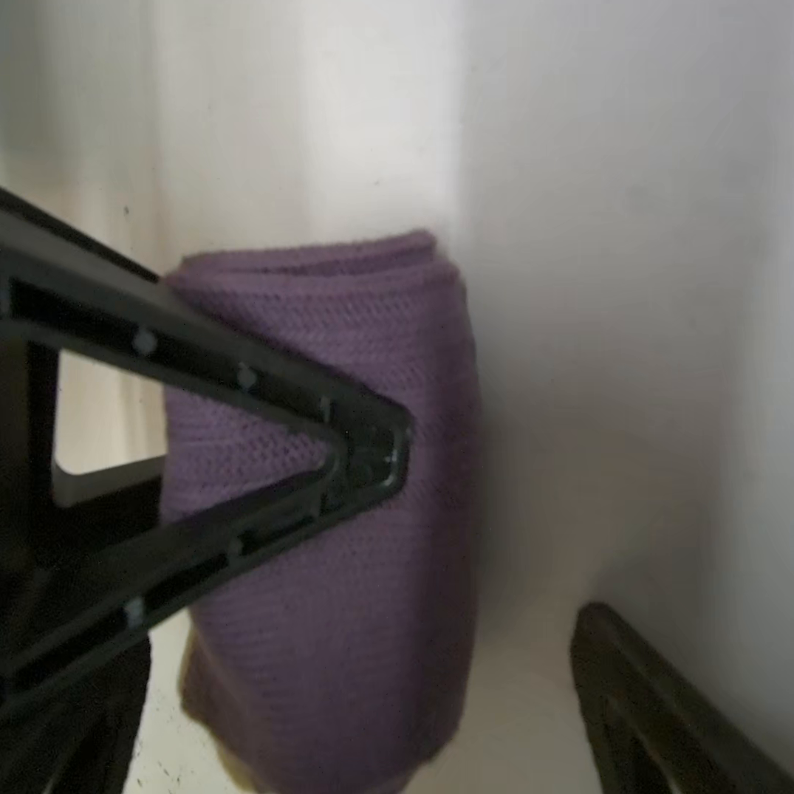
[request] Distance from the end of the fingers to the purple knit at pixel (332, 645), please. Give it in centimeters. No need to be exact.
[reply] 1 centimeter
